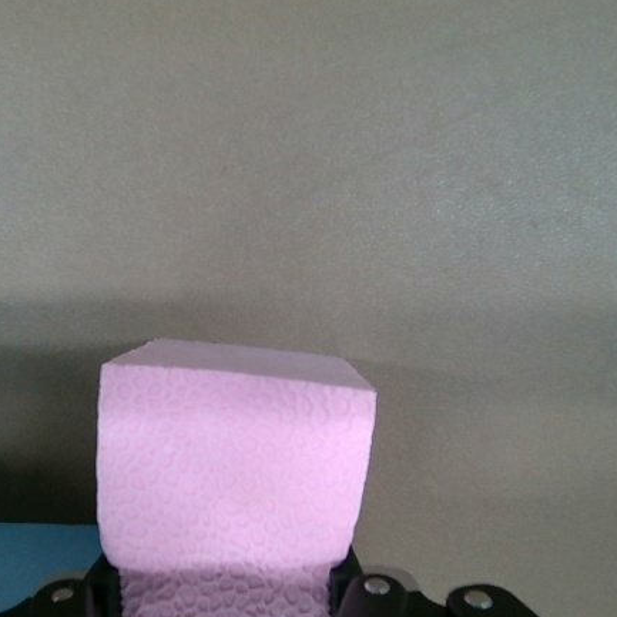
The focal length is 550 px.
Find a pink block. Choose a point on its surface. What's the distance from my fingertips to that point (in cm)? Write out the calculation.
Where the fingertips would meet: at (233, 537), depth ≈ 16.4 cm
Pink block: at (234, 485), depth ≈ 11.6 cm
Forward = object depth - fingertip depth = 11.6 - 16.4 = -4.8 cm
Right of the fingertips ≈ 0.3 cm
Down from the fingertips ≈ -2.9 cm
Straight-line distance = √(forward² + right² + down²) = √((-4.8)² + 0.3² + (-2.9)²) = 5.6 cm
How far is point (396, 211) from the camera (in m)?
0.176
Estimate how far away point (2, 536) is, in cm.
17.9
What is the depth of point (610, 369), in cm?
18.1
